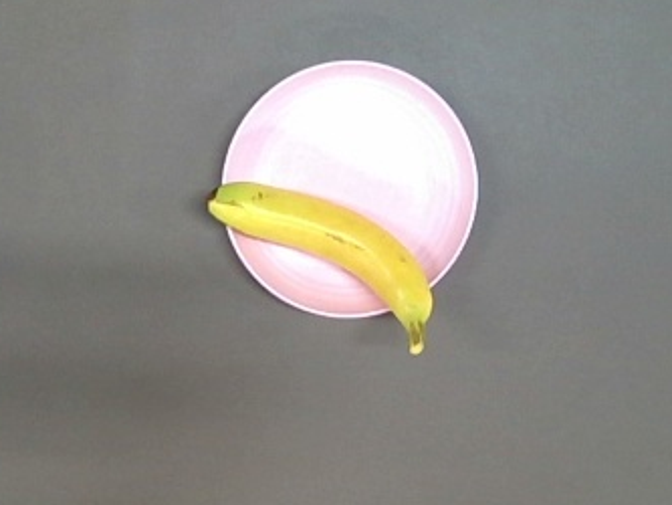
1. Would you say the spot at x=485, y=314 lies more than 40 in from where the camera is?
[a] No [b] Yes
a
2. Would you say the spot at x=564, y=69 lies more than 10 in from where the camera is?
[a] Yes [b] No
a
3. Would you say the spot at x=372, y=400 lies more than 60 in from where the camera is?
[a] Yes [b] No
b
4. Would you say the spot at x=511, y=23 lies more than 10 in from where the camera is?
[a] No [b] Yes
b
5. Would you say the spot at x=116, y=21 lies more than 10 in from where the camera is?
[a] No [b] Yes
b
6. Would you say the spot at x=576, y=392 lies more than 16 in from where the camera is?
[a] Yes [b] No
a
